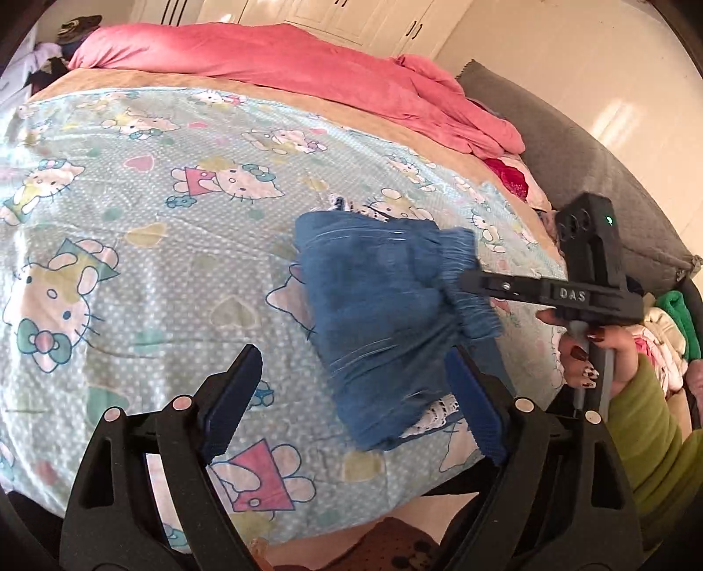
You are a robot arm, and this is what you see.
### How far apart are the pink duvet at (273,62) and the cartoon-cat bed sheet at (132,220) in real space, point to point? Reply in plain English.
Estimated: 597 mm.

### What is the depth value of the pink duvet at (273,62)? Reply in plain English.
498 mm or so.

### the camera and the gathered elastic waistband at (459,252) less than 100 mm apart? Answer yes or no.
No

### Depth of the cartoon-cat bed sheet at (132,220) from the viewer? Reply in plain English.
Looks like 173 mm.

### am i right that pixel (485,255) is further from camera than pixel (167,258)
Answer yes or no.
Yes

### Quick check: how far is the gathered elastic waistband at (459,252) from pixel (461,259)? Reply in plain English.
The distance is about 6 mm.

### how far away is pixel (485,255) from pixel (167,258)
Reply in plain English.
approx 435 mm

